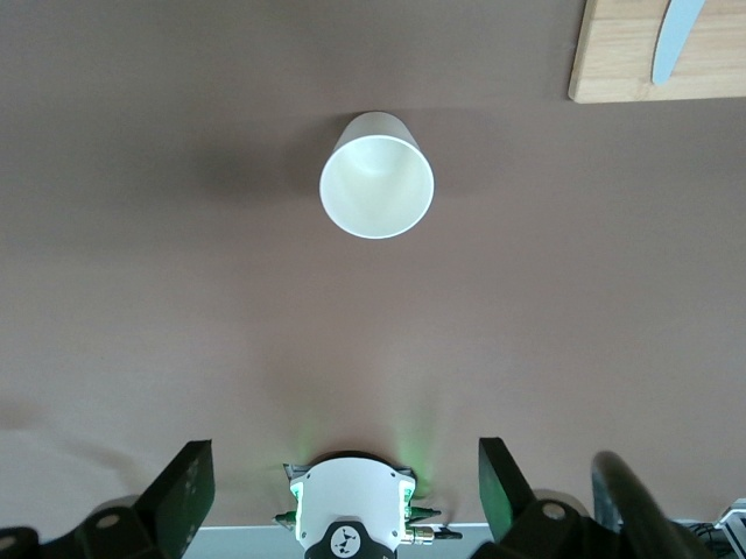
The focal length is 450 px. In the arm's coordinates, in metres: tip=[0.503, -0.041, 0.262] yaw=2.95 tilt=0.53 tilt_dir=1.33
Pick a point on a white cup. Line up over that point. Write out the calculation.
White cup: pixel (377, 175)
Going straight down, the gripper lands at: (366, 163)
Gap right in the image ≈ 0.009 m
Gap up in the image ≈ -0.009 m
Image right, in the arm's axes = (cos(yaw), sin(yaw)) = (cos(2.95), sin(2.95)) = (-0.982, 0.190)
Image up, in the arm's axes = (-sin(yaw), cos(yaw)) = (-0.190, -0.982)
Move = gap right * image right + gap up * image up = 0.009 * (-0.982, 0.190) + (-0.009) * (-0.190, -0.982) = (-0.007, 0.011) m
Target = tip + move = (0.503, -0.041) + (-0.007, 0.011) = (0.496, -0.030) m
Distance to move = sqrt((-0.007)^2 + 0.011^2) = 0.013 m
Lined up already (within 0.02 m)? 0.013 < 0.02, so yes
